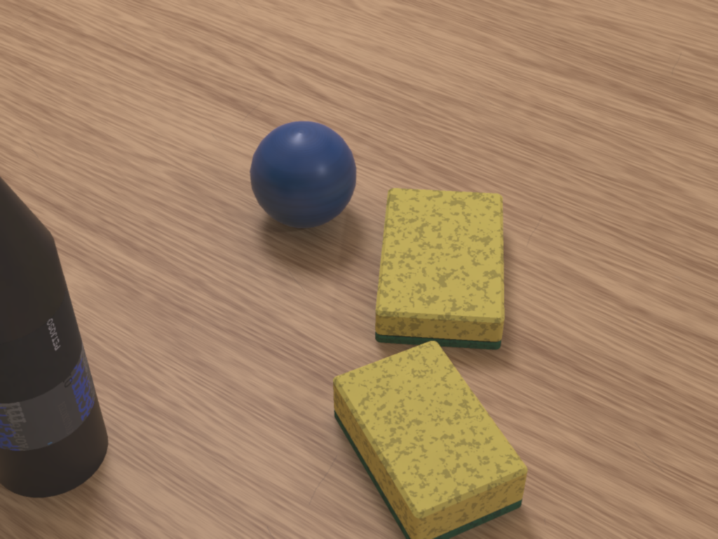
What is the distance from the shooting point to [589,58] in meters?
0.823

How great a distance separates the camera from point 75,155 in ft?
2.426

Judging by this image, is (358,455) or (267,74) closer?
(358,455)

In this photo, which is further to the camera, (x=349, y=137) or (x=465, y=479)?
(x=349, y=137)

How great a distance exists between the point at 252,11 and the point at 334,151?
27.5 cm

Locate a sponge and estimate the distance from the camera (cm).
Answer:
(442, 269), 62.1 cm

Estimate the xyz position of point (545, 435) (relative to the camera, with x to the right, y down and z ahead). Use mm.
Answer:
(99, 88, 568)

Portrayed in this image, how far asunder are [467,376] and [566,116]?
0.257 meters

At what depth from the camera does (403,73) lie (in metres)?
0.809

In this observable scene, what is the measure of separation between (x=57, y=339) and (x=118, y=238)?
20.5 cm

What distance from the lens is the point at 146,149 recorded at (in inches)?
29.28

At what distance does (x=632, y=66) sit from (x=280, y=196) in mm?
326

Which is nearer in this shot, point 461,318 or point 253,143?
point 461,318

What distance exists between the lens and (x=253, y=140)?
29.57 inches

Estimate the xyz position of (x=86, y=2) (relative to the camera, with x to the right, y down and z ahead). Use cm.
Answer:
(-22.5, -22.0, 88.5)

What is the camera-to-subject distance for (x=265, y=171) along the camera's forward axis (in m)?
0.645

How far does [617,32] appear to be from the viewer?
33.43 inches

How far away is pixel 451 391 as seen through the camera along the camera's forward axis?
54.8 cm
